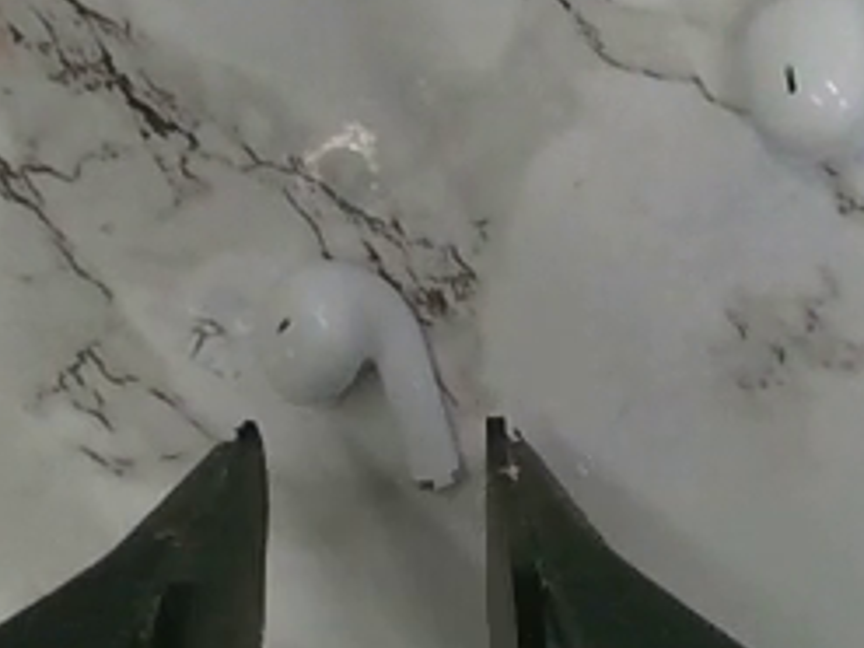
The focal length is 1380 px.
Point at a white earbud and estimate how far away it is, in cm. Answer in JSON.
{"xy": [337, 320], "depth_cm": 16.0}
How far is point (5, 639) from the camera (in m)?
0.09
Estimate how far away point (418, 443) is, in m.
0.17
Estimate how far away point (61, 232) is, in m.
0.17
